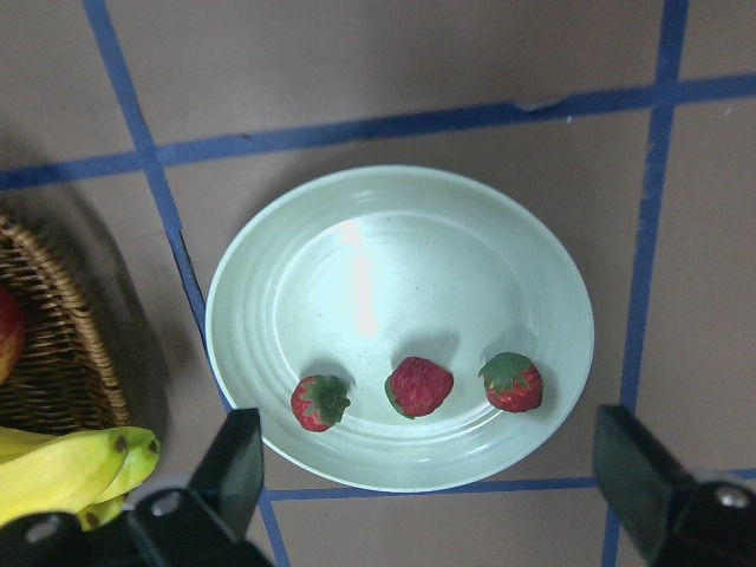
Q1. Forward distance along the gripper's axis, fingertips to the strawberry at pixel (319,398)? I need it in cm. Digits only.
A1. 12.8

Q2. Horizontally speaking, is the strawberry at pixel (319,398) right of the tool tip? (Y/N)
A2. N

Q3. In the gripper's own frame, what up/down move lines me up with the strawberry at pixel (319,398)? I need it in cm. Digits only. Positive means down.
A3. 5.1

